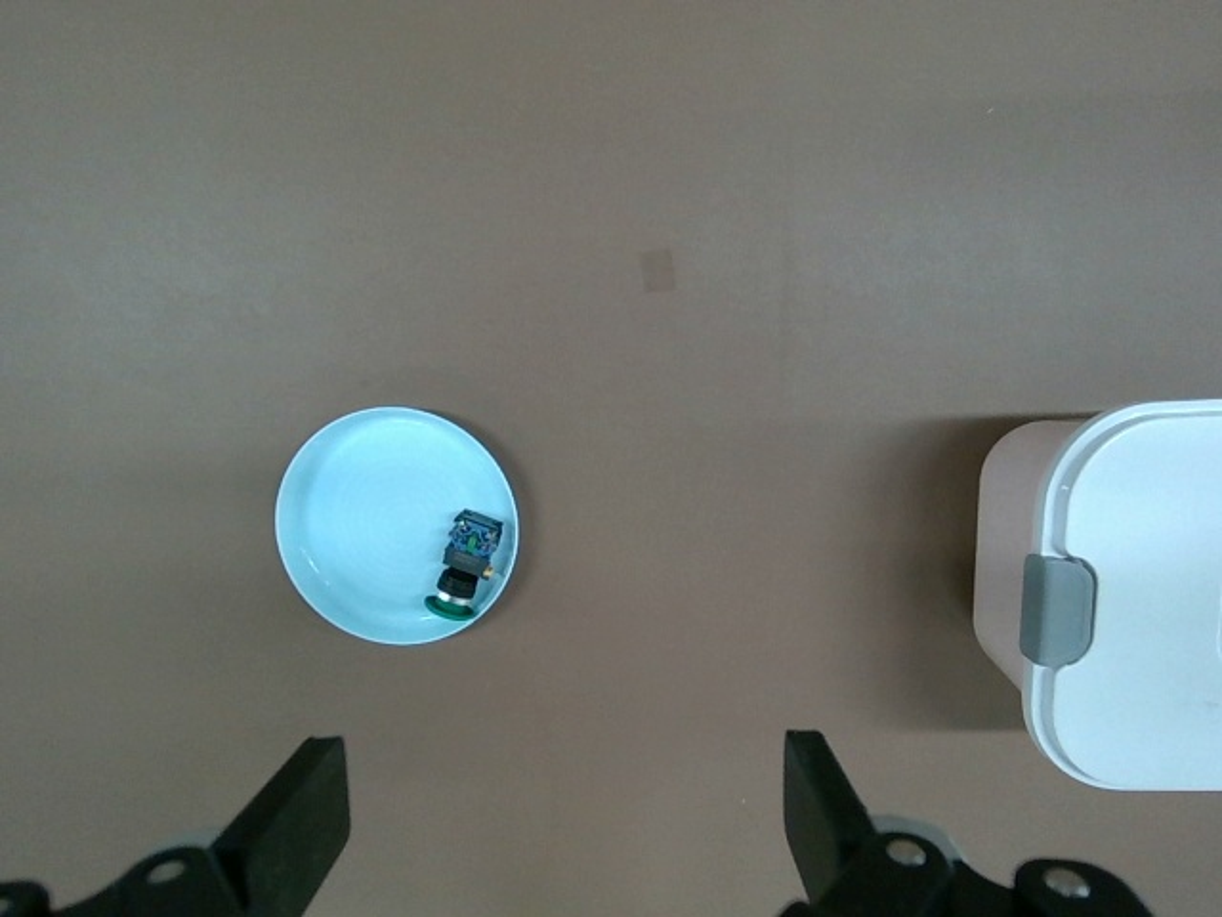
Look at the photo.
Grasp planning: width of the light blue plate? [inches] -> 7 inches
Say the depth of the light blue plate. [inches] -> 22 inches
